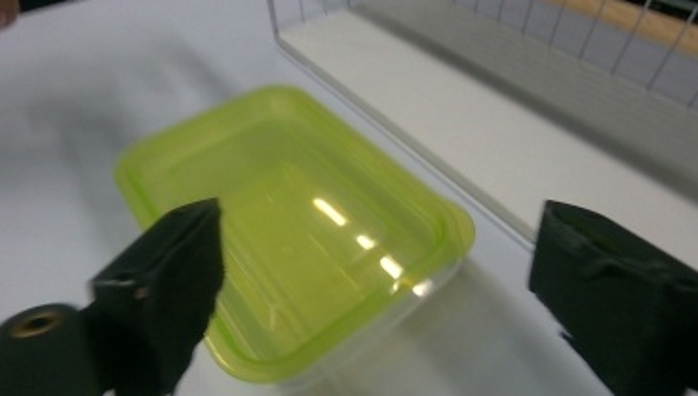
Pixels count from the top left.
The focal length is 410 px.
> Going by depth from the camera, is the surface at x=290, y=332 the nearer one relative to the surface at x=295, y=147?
yes
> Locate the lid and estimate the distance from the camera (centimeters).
x=286, y=225, 23.4cm
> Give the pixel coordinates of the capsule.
I can't see the capsule here.
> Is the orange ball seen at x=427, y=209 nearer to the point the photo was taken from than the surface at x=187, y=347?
I don't see an orange ball.
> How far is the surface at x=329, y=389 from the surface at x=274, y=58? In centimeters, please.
27.8cm
